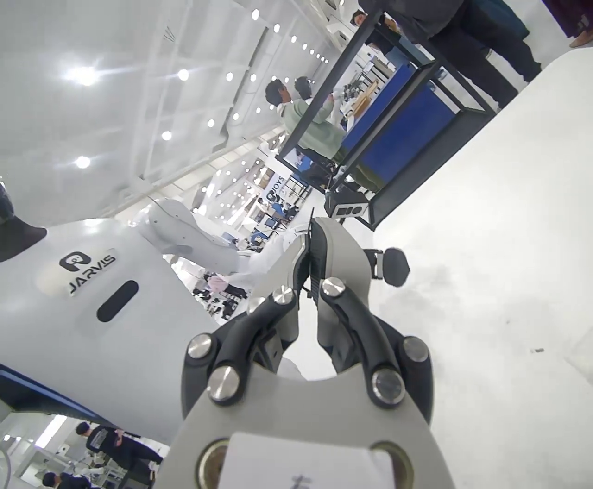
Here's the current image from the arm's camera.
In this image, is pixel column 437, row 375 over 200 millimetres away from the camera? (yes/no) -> yes
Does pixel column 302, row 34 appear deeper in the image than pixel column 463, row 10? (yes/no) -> yes
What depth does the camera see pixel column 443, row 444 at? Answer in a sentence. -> The estimated depth of pixel column 443, row 444 from the camera is 222 millimetres.
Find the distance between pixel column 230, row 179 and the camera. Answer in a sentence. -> The camera sees pixel column 230, row 179 at a depth of 5922 millimetres.
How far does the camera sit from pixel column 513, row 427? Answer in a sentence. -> From where the picture was taken, pixel column 513, row 427 is about 184 millimetres away.
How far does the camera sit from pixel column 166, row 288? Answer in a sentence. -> From the viewpoint of this photo, pixel column 166, row 288 is 381 millimetres away.
